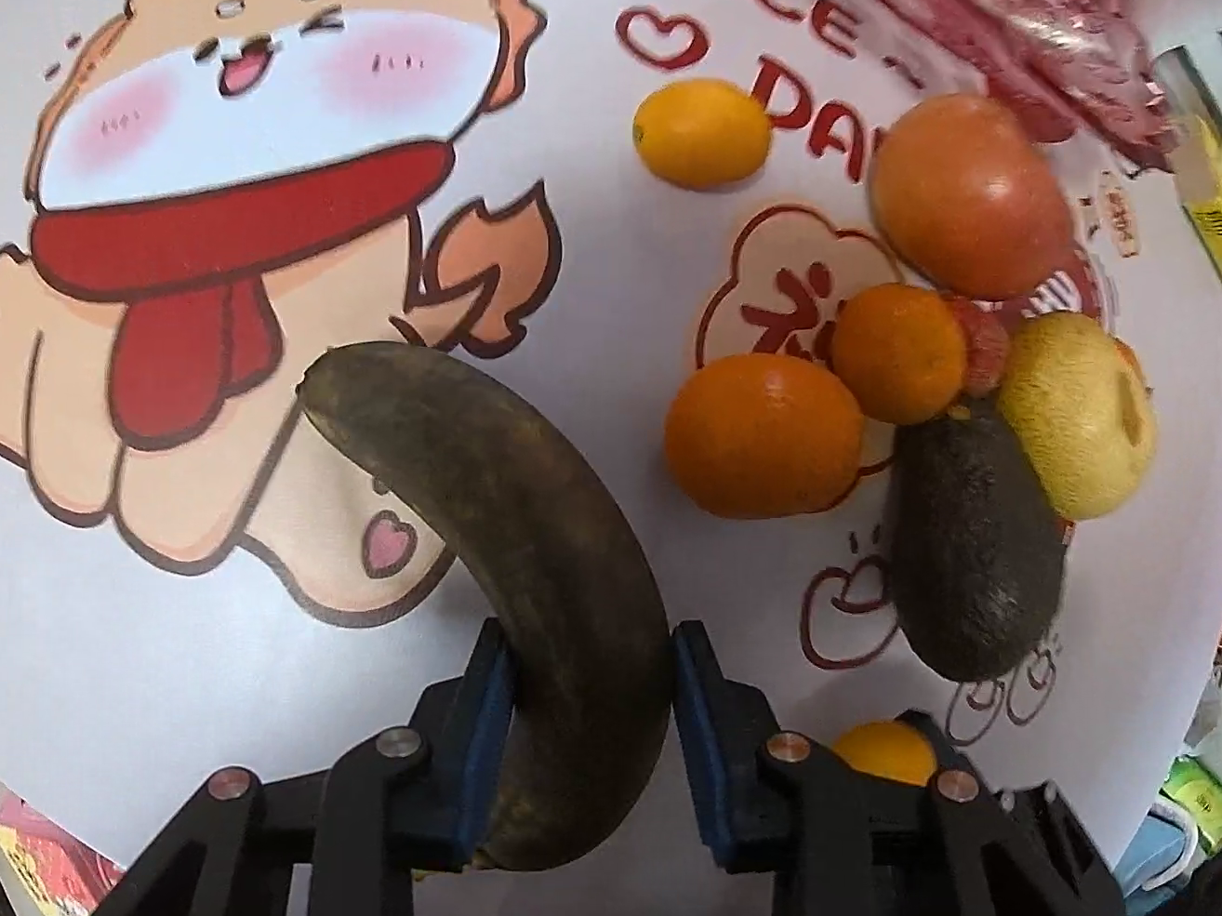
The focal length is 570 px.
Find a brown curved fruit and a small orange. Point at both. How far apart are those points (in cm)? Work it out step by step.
Brown curved fruit: at (549, 545), depth ≈ 10.3 cm
Small orange: at (761, 431), depth ≈ 11.4 cm
Gap across the image ≈ 4.8 cm
Depth gap = 11.4 - 10.3 = 1.1 cm
Total distance = √(gap across the image² + depth gap²) = √(4.8² + 1.1²) = 4.9 cm
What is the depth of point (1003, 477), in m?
0.125
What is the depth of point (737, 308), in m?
0.149
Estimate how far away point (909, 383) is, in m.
0.129
